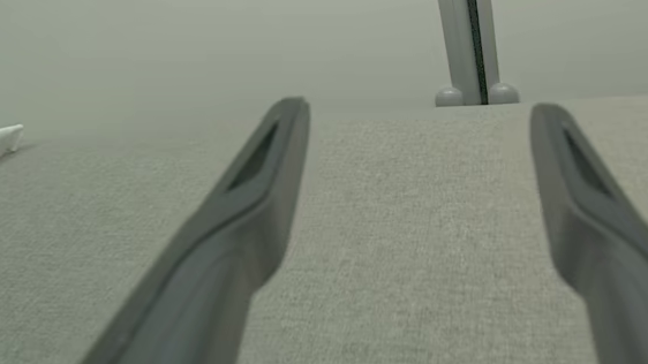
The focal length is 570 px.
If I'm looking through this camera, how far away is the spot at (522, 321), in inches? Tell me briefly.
Looking through the camera, the spot at (522, 321) is about 9.6 in away.
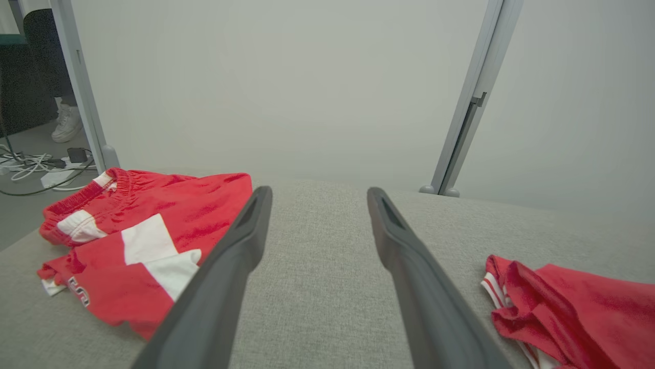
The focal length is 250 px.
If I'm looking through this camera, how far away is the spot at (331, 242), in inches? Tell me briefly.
Looking through the camera, the spot at (331, 242) is about 10.9 in away.
